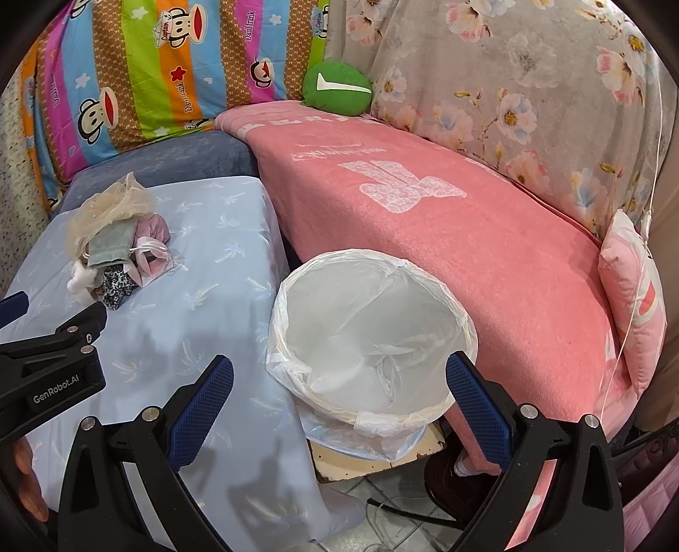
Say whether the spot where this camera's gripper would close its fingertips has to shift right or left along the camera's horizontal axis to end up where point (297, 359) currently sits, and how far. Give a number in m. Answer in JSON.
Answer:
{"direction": "left", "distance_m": 0.045}

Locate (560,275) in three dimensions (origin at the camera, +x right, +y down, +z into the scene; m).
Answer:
(0.434, -0.021, 0.386)

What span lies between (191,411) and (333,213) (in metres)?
0.456

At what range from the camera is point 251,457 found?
0.188m

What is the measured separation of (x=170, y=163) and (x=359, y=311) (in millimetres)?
737

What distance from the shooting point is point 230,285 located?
32.0 centimetres

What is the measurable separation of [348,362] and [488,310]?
288mm

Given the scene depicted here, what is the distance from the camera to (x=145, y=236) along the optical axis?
0.963 feet

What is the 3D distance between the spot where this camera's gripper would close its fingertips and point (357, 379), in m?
0.400

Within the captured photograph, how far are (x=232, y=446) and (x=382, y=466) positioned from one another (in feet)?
1.036

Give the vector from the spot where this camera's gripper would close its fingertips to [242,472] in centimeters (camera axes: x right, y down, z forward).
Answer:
(-8.7, 12.7, 4.7)

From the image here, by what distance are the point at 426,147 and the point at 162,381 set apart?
96.2 centimetres

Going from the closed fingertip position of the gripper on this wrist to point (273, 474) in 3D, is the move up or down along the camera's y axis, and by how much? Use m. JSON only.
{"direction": "down", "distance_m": 0.128}

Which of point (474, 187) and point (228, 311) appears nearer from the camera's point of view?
point (228, 311)

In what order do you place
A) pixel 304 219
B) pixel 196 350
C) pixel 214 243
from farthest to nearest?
pixel 304 219
pixel 214 243
pixel 196 350

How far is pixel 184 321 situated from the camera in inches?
10.69

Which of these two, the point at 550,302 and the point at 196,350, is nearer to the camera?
the point at 196,350

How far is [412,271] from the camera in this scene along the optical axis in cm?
36.8

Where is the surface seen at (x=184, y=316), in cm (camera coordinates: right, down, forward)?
(-18.9, 3.7, 27.6)

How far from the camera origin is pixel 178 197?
1.509ft

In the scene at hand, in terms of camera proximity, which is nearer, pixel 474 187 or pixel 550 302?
pixel 550 302

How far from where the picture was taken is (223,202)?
0.460 meters

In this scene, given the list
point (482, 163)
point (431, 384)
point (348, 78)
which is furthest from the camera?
point (348, 78)

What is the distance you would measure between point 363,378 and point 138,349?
405 millimetres

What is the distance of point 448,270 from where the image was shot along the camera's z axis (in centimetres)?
35.0

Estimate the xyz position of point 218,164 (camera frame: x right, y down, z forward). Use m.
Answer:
(-0.393, -0.389, 0.711)

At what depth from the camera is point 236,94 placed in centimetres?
85.3
